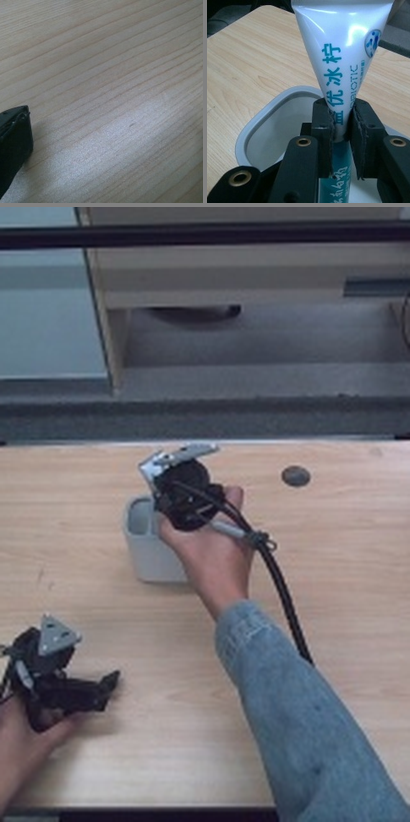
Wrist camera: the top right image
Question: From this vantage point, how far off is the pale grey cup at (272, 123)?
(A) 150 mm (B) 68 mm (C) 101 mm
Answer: (A) 150 mm

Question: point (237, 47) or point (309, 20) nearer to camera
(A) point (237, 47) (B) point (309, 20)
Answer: (B) point (309, 20)

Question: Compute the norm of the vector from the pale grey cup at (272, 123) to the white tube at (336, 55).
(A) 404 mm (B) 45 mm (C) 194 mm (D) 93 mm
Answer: (D) 93 mm

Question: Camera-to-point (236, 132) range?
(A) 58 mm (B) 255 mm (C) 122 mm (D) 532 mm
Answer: (B) 255 mm

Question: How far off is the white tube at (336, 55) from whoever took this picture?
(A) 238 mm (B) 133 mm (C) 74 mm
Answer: (C) 74 mm

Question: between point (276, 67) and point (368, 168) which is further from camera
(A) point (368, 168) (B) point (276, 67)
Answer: (B) point (276, 67)

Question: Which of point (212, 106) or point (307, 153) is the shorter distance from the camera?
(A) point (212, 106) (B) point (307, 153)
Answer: (B) point (307, 153)

